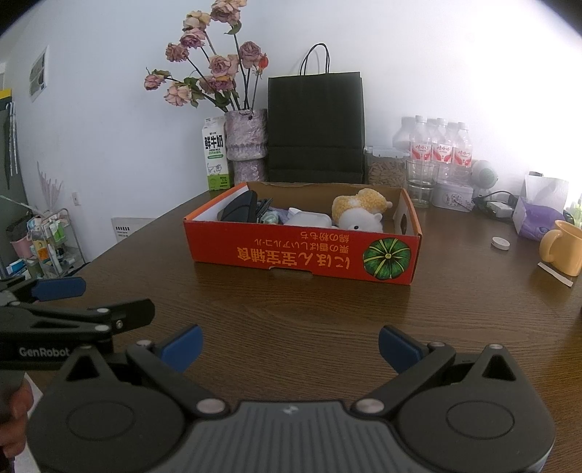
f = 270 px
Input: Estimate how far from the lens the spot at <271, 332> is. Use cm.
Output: Approximately 27.7 centimeters.
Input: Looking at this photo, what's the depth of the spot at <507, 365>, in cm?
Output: Approximately 6.1 centimeters.
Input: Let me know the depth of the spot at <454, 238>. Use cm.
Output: Approximately 44.9 centimeters.
